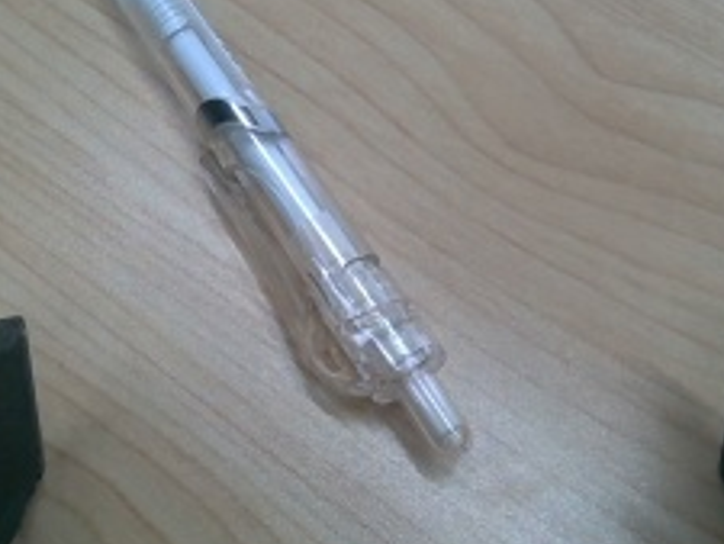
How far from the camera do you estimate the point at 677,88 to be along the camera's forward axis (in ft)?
0.44

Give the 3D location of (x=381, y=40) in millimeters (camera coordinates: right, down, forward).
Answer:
(3, -44, 135)

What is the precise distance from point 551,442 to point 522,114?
0.06 meters

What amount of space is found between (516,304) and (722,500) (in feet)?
0.13

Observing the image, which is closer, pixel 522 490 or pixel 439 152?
pixel 522 490

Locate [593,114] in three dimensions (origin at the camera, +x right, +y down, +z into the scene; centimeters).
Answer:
(4.1, -2.8, 12.9)

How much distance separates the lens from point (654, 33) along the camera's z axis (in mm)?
139

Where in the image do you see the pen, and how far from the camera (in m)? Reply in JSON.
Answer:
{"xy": [281, 188], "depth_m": 0.106}

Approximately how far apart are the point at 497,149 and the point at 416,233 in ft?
0.07

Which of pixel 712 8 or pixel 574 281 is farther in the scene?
pixel 712 8

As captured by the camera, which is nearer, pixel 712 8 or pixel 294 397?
pixel 294 397

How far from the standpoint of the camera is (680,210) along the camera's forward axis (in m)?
0.12

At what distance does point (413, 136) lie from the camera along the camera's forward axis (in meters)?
0.12

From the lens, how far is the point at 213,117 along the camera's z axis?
0.368ft

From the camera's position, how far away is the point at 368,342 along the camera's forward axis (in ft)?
0.32

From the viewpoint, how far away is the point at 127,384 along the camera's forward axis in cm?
9.9

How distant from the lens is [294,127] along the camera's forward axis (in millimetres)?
124

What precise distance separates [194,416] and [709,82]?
11.0 centimetres
